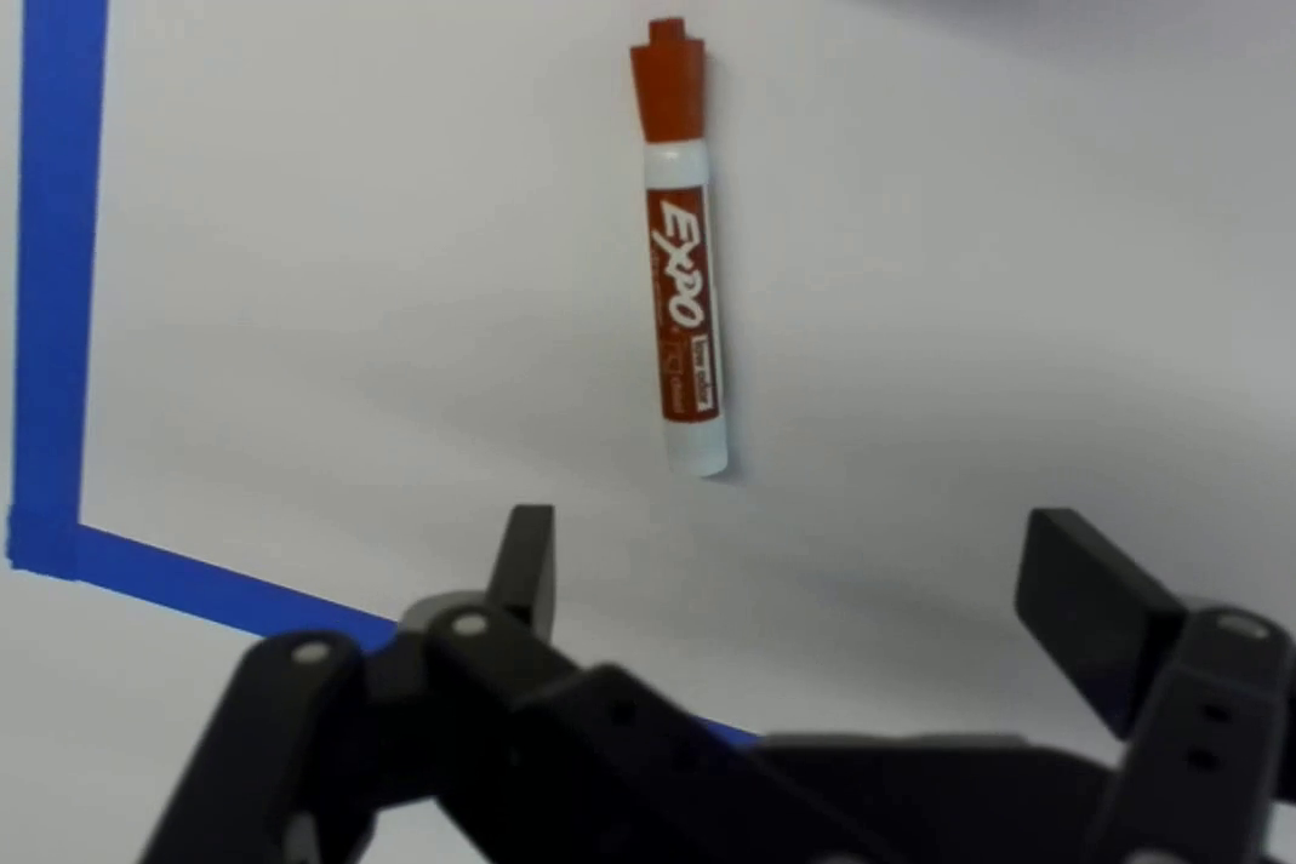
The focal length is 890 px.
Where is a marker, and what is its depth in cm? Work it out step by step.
Pixel: (667, 62)
Endpoints: (650, 249), (710, 245)
Size in pixels = √((710 - 650)² + (249 - 245)²) = 60 px
Physical size ≈ 1.6 cm
Depth = focal length · physical size / size in pixels = 890 · 1.6 / 60 = 23.7 cm
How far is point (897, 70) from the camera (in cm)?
22.5
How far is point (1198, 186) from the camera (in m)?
0.228
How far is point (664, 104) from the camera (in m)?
0.227
